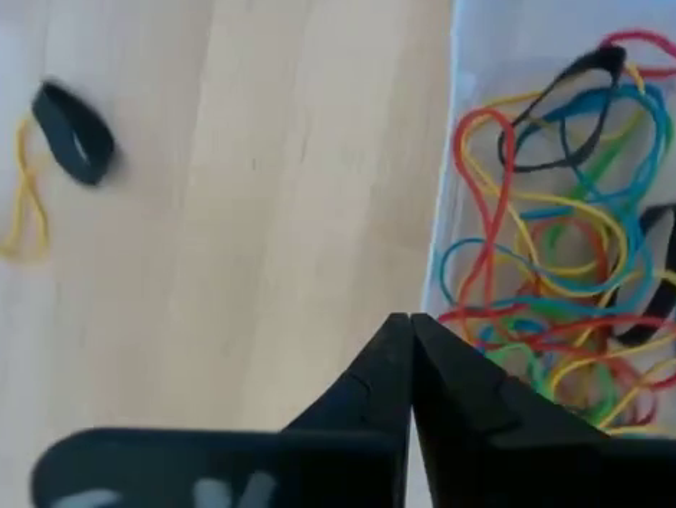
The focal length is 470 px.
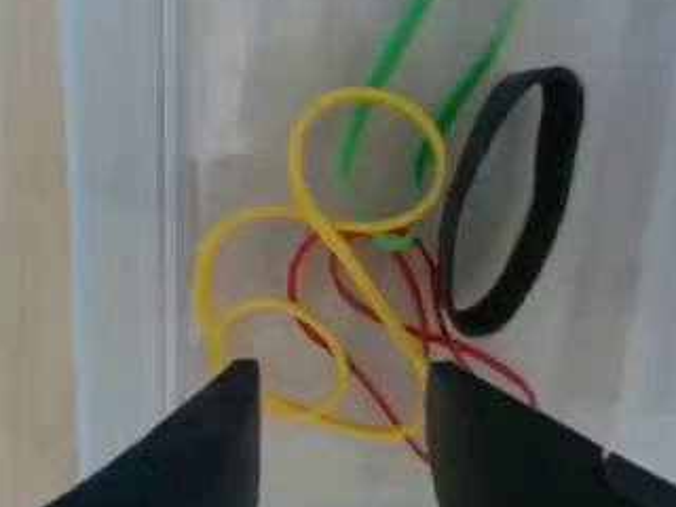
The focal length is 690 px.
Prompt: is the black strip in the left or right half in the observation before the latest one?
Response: left

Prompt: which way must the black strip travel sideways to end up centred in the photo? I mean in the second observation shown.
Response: left

